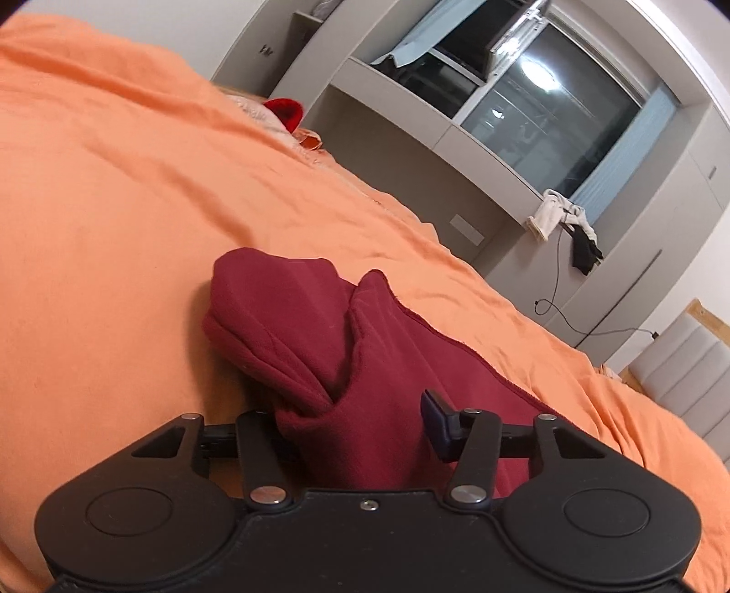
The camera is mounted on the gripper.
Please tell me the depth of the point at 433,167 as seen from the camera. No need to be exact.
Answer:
That's 2.14 m.
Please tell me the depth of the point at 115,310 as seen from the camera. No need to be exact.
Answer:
That's 0.11 m.
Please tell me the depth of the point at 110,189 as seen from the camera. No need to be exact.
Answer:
That's 0.16 m.
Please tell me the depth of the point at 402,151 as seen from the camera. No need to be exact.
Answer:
That's 2.14 m.
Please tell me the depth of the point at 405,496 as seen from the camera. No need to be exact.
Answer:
That's 0.06 m.
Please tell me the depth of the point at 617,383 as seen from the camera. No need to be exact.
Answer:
That's 0.68 m.
